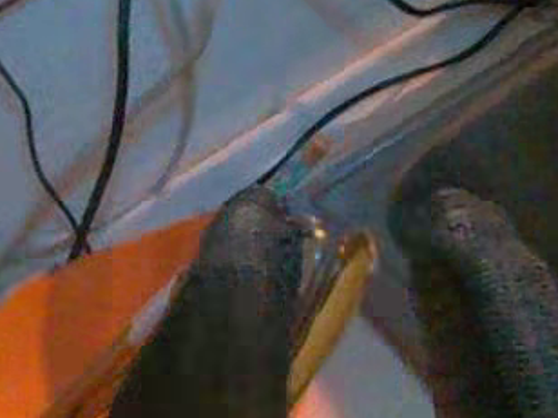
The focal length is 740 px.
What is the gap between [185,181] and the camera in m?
0.522

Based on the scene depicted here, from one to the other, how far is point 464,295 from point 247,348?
0.024 meters

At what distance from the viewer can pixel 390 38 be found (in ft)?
1.739

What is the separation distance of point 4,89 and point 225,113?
147 mm

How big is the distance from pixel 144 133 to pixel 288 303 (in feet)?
1.459

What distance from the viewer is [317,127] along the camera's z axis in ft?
1.752

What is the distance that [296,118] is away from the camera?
1.748ft

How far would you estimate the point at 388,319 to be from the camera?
12.39 inches

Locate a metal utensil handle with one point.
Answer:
(319,257)

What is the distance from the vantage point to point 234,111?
0.523 m

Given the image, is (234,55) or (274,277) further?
(234,55)

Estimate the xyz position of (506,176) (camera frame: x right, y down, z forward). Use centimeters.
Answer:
(14.6, -2.1, 47.0)

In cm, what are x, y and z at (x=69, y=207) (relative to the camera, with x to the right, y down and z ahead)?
(-14.1, -0.1, 49.9)

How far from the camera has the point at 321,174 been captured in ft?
1.597

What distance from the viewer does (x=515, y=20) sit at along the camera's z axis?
0.534m

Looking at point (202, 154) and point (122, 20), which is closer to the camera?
point (122, 20)

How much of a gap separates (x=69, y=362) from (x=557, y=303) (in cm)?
34.4

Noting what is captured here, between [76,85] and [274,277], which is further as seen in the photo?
[76,85]
